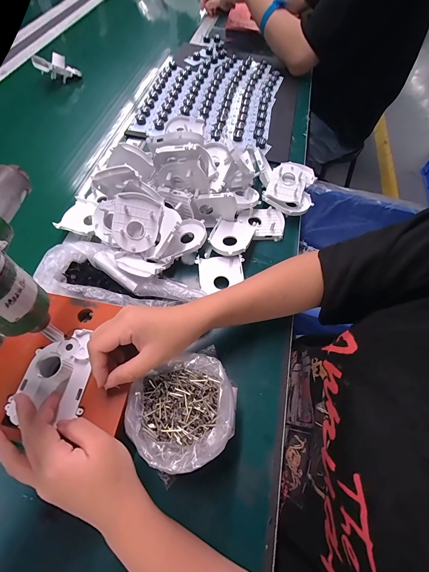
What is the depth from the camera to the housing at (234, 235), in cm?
44.5
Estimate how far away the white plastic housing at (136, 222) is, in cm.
39.7
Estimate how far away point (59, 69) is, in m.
0.64
